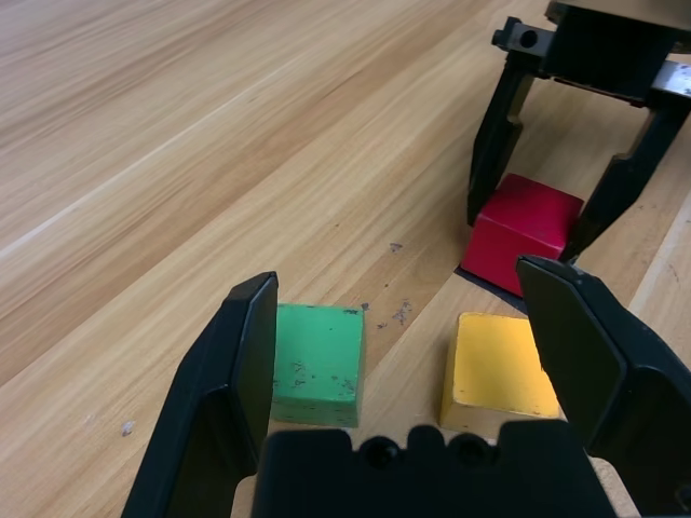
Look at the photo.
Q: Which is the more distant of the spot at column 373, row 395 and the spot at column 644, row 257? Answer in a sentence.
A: It's the spot at column 644, row 257.
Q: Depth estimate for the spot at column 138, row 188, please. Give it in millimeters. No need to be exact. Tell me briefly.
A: Around 273 millimetres.
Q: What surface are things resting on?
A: They are resting on a light wooden surface.
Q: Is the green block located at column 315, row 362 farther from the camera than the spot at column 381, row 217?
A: No
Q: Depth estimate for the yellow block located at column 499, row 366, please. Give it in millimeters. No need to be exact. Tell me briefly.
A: 162 millimetres, roughly.
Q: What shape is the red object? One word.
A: Cube
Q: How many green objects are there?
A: There is one green object.
